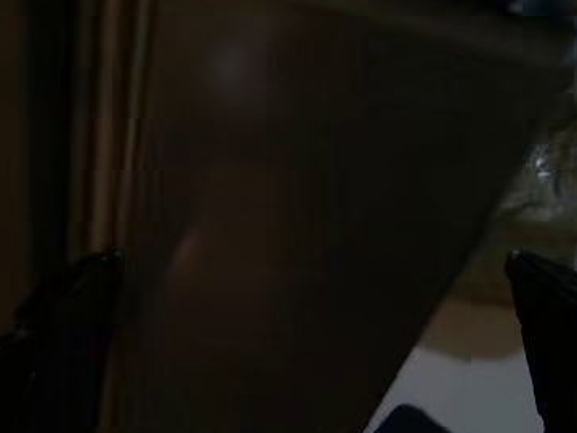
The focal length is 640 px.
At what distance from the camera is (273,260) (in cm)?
9.6

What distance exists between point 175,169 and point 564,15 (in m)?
0.05

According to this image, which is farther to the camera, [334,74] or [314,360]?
[314,360]

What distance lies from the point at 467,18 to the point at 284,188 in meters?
0.03

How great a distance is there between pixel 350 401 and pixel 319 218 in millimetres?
44

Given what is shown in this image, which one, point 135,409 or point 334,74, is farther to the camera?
point 135,409

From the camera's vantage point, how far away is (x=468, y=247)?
0.303 ft

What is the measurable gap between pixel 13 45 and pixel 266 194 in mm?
40

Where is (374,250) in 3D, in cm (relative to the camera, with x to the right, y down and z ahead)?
(1.2, 0.5, 9.4)

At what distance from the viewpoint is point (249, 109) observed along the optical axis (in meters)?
0.08

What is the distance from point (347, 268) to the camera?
9.7 cm

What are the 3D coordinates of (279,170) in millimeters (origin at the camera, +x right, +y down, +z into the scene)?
(-1, -6, 84)

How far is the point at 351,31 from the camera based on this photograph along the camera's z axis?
7.1 cm

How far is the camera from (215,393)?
4.64 inches

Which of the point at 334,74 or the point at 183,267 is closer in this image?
the point at 334,74

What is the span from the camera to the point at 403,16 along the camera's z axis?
70 mm

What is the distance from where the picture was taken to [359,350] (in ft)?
0.36

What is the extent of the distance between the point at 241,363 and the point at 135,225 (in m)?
0.03

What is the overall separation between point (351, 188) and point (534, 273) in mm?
35

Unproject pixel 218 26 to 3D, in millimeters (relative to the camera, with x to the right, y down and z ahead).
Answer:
(-8, -21, 71)

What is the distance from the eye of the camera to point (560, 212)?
1022 millimetres
